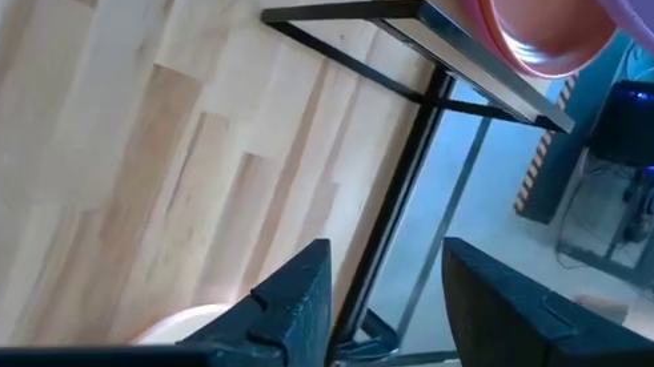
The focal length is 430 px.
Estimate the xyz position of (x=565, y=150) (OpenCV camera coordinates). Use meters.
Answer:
(1.401, -0.192, 2.449)

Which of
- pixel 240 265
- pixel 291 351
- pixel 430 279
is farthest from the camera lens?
pixel 430 279

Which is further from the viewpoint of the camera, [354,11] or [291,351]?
[354,11]

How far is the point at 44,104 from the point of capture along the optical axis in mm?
294

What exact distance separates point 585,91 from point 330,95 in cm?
250.1

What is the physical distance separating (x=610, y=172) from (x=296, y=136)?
3.014 meters

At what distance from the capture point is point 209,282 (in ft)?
1.328

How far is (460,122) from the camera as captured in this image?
6.120ft

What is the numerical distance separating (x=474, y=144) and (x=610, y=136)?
121.0 centimetres

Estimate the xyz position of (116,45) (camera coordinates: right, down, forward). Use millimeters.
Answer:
(-144, -95, 305)

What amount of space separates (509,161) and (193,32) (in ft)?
6.959

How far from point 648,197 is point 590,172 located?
403mm

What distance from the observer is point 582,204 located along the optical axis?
2776 mm

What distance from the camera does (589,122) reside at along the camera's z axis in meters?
2.515

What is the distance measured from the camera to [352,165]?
45.6 centimetres

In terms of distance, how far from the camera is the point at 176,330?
15.50 inches

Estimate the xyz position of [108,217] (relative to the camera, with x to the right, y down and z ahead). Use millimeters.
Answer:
(-165, 26, 338)

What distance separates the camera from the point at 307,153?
1.378 ft

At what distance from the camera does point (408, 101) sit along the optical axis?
47.4 centimetres

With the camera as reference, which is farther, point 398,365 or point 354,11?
point 398,365

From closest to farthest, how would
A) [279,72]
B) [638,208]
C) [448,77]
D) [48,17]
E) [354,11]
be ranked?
[354,11] < [48,17] < [279,72] < [448,77] < [638,208]

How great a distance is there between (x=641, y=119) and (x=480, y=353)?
9.871 feet

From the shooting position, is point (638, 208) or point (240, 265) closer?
point (240, 265)
